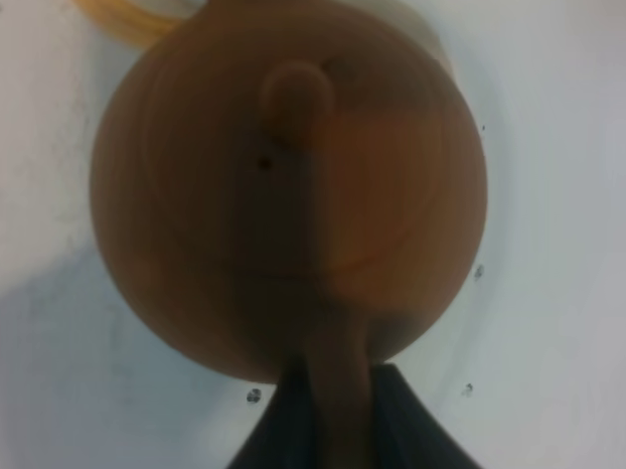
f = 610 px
the depth at the point at column 112, row 430 in centimetres? Roughly 22.5 centimeters
At what distance from the camera does the point at column 503, row 48 appear in centimetres? Roughly 29.8 centimeters
Which object has the greater depth, the point at column 600, row 365 or the point at column 490, row 314? The point at column 600, row 365
